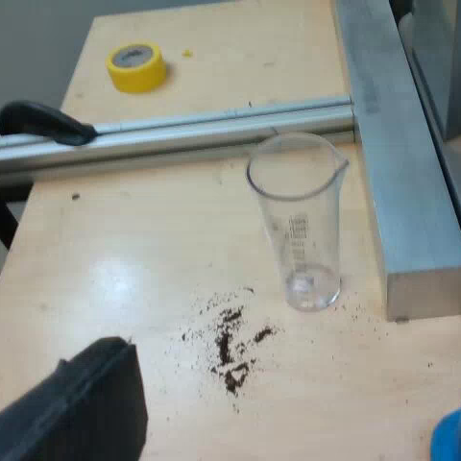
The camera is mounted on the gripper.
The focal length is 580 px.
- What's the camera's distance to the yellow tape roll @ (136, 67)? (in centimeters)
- Roughly 57.3 cm.
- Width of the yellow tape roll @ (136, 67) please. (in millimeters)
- Roughly 54 mm.
